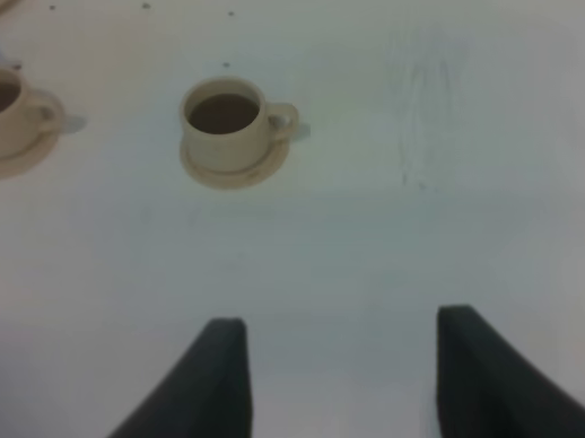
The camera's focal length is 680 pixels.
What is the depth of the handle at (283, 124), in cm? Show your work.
True size ≈ 2.5 cm
Opposite edges: (283, 104), (283, 139)
Apparent size = 139 − 104 = 35 px
Depth = focal length × true size ÷ apparent size = 680 × 2.5 ÷ 35 = 48.6 cm
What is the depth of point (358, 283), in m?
0.411
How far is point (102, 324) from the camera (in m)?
0.403
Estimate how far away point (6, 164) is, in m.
0.474
